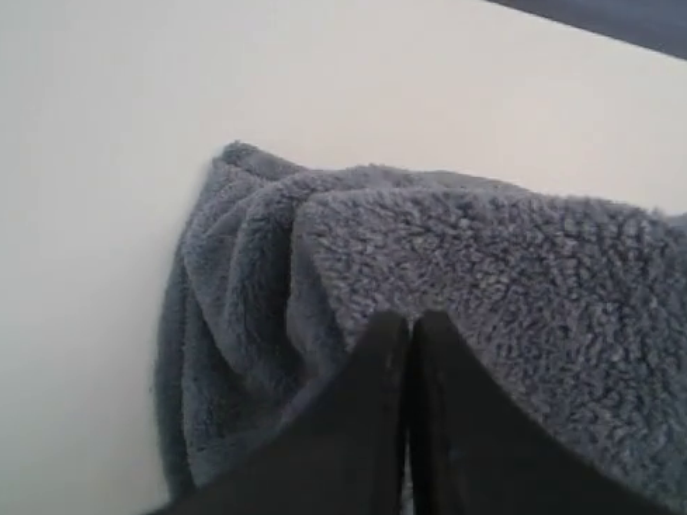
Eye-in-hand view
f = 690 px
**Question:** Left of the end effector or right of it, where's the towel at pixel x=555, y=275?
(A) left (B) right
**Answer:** B

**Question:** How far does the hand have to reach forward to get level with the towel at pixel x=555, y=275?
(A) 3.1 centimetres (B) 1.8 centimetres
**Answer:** A

